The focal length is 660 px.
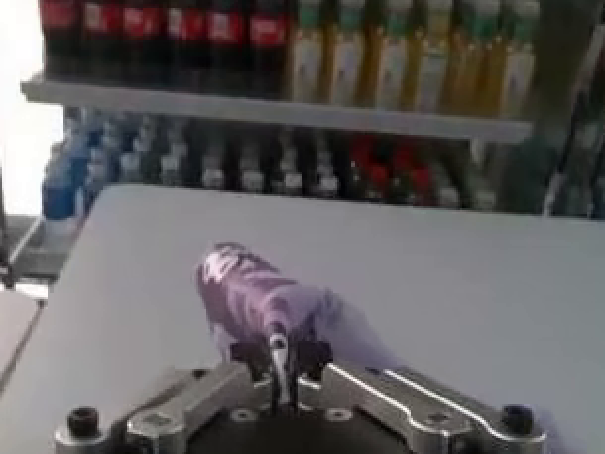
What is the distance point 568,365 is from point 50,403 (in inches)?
13.46

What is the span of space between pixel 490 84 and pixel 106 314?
883 millimetres

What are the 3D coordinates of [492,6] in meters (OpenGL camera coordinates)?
(0.309, 0.361, -1.087)

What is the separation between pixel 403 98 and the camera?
1149 mm

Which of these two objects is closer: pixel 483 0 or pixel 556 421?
pixel 556 421

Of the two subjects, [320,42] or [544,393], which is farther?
[320,42]

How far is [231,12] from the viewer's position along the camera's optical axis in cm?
105.1

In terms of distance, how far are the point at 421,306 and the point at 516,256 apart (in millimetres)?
133

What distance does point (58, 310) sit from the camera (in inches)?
17.62

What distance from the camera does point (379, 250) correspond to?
571 mm

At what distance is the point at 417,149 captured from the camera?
137.7 cm

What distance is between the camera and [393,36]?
3.581ft

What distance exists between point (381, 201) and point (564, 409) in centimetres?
79.1

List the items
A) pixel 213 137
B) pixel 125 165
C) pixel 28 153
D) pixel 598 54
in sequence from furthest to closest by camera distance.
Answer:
pixel 28 153 > pixel 213 137 > pixel 125 165 > pixel 598 54

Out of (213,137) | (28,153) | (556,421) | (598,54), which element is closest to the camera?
(556,421)

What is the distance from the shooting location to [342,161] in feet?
4.285

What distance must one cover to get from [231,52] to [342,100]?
207 millimetres

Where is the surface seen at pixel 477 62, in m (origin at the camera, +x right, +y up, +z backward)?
(0.292, 0.279, -1.127)

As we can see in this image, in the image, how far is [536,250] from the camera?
606 millimetres

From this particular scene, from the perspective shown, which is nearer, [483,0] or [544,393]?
[544,393]

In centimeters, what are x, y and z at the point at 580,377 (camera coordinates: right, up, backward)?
(18.4, -10.0, -46.1)

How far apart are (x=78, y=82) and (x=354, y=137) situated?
1.784 ft

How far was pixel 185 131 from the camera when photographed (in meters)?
1.312
